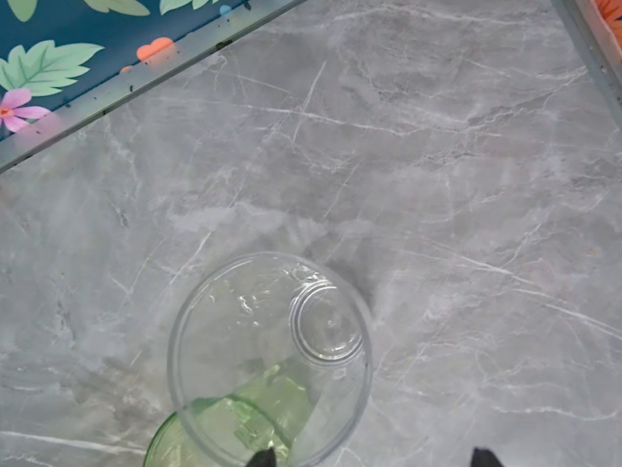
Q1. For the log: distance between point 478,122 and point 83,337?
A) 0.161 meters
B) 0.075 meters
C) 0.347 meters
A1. C)

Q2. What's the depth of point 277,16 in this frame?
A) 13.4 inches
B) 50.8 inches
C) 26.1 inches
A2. A)

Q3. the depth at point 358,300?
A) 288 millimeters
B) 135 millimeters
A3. A)

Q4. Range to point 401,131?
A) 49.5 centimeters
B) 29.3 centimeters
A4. B)

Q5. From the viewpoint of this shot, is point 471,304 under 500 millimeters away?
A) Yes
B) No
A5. A)

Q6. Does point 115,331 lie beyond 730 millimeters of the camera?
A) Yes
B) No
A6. B)

